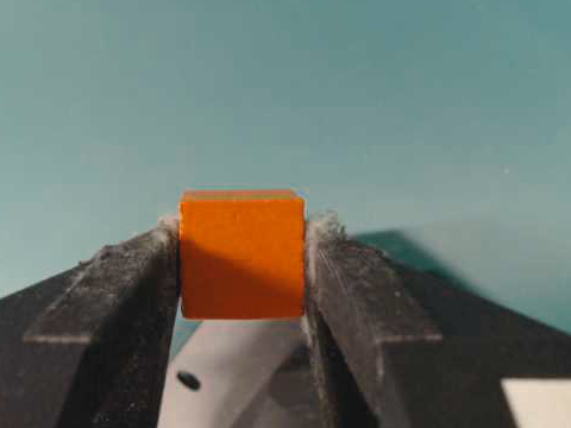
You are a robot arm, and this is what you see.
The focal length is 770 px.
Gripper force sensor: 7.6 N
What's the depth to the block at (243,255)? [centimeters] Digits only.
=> 14.2
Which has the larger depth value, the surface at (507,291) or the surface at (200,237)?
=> surface at (507,291)
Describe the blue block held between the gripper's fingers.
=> The block between the fingers is orange, not blue.
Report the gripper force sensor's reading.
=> 7.6 N
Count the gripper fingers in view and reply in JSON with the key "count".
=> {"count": 2}
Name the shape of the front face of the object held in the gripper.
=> Roughly square
